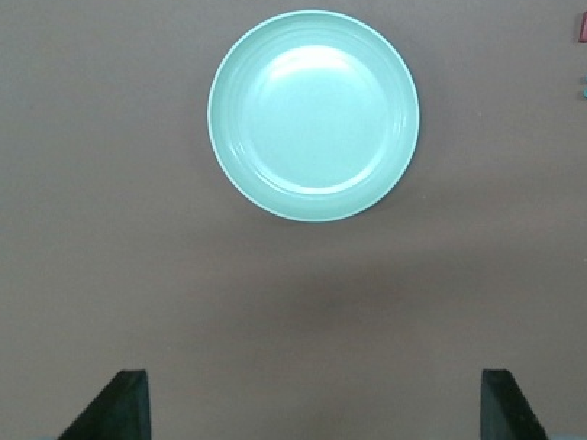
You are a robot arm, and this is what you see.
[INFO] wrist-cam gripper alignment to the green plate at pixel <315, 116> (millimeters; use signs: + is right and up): [-26, 80]
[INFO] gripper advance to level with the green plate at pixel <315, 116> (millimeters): 387
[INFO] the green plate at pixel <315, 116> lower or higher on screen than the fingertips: higher
